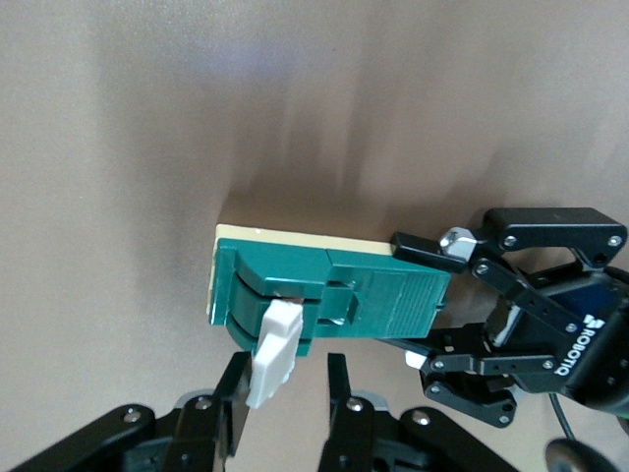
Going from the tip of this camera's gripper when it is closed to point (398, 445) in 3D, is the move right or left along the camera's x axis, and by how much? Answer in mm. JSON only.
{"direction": "right", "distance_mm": 34}

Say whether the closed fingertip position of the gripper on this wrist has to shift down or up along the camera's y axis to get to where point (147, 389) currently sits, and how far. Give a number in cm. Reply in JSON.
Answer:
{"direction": "down", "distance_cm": 3.0}

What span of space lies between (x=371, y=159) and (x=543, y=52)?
0.322 feet

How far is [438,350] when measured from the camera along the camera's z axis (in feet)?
0.71

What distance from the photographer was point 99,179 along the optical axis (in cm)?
16.8

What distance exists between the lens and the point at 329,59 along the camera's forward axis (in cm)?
16.6

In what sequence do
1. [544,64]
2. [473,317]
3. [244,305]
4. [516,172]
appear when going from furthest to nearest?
[473,317], [516,172], [544,64], [244,305]

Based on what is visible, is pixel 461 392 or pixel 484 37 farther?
pixel 461 392

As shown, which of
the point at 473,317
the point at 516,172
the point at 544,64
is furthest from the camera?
the point at 473,317

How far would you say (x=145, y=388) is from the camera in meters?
0.22

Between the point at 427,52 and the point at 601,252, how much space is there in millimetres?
125

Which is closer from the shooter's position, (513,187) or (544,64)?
(544,64)

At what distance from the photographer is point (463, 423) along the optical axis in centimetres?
30.1

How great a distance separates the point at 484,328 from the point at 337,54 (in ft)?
0.56

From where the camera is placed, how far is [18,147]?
0.16 metres

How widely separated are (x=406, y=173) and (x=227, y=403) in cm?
13.7

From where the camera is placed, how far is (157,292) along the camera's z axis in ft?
0.65

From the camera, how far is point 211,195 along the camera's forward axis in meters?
0.18

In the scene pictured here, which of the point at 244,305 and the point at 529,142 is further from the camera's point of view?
the point at 529,142

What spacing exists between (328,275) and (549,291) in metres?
0.12

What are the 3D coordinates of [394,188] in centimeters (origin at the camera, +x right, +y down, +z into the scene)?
(4.1, -2.6, 19.9)

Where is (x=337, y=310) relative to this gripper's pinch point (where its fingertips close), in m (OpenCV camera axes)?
(0.021, -0.024, 0.022)

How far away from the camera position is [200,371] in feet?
0.74

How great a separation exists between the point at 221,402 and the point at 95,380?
0.444ft

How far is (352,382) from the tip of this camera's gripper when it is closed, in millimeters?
103

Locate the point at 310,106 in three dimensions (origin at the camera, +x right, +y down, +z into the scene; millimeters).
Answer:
(-3, -59, 173)

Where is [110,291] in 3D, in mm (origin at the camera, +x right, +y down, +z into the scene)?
(-104, 27, 191)
